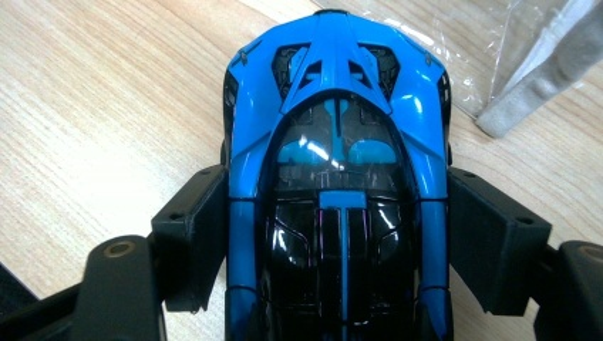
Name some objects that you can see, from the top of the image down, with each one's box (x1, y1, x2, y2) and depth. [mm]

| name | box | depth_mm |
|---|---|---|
| clear plastic bag | [316, 0, 585, 118] | 125 |
| gray strap | [476, 1, 603, 138] | 77 |

